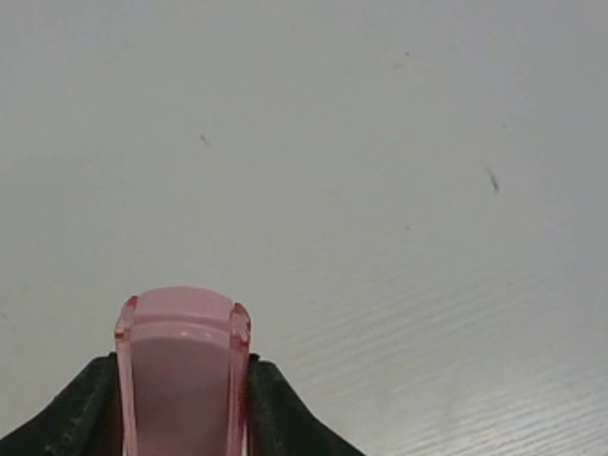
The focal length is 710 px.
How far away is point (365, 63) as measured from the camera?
35.8 centimetres

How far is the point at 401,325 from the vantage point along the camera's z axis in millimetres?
301

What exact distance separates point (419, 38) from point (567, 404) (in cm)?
18.6

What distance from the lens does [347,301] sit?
30.5 cm

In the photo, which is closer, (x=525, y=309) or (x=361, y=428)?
(x=361, y=428)

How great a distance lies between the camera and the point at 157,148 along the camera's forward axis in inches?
13.20

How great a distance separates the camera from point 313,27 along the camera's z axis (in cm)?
36.7

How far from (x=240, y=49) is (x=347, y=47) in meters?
0.053

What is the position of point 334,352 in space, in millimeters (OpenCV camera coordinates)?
(12, 52, 295)

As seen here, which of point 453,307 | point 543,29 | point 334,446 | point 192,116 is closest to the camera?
point 334,446

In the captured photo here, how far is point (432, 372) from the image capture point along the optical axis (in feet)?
0.961

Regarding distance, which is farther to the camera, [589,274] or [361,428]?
[589,274]

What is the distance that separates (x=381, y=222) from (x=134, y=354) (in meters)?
0.205

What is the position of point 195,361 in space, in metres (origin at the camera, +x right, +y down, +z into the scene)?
(-0.020, 0.025, 0.130)

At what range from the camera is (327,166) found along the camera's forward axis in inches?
13.11

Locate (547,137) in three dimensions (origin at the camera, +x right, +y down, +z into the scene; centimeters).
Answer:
(11.0, -4.0, 34.3)

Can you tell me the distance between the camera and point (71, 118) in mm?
341

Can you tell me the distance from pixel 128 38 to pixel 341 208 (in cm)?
14.3

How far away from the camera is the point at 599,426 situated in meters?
0.286

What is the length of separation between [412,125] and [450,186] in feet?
0.117

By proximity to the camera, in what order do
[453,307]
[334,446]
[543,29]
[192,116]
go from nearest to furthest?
[334,446], [453,307], [192,116], [543,29]

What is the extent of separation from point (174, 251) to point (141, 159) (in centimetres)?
5.1

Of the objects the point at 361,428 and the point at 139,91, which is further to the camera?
the point at 139,91
